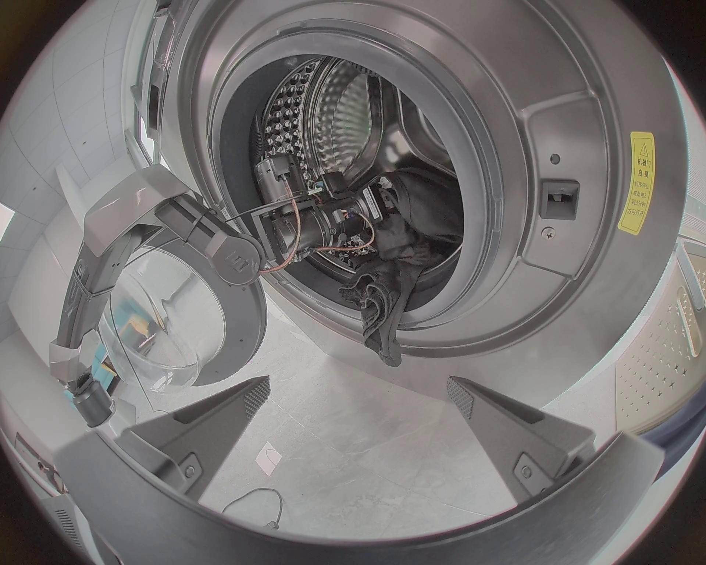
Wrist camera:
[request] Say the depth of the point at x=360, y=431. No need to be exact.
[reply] 41 cm
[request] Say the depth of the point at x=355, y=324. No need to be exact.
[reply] 31 cm
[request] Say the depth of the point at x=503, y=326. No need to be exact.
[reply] 14 cm
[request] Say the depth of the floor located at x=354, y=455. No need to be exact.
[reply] 36 cm
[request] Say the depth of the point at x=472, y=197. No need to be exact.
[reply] 9 cm
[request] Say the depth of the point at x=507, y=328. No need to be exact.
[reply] 14 cm
